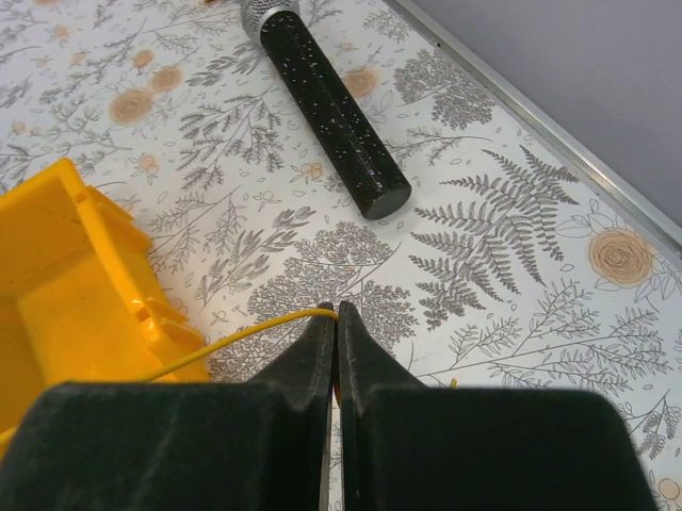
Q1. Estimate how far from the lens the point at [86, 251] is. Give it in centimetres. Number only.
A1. 31.5

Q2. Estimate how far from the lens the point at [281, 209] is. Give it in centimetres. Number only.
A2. 31.8

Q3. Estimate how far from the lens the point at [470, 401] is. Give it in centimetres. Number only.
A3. 3.4

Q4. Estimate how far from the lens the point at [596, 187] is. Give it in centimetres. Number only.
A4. 30.8

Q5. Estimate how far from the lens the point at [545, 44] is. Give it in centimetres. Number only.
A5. 31.4

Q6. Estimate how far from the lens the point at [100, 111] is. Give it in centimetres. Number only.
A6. 37.3

